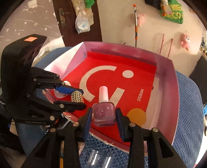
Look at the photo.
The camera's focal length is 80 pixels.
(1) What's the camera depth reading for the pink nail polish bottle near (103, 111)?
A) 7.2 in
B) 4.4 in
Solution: B)
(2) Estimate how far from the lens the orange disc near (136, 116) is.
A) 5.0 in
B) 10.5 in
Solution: A)
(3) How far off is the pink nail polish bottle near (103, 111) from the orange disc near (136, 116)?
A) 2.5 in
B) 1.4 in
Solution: A)
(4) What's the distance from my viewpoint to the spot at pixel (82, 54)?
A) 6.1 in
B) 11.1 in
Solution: B)
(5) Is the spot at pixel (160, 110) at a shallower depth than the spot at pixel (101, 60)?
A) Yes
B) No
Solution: A)
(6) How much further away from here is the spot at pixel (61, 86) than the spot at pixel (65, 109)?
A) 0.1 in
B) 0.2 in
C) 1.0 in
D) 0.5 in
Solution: C)
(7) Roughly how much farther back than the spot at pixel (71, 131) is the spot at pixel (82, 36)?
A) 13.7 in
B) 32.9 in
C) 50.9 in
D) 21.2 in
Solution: B)
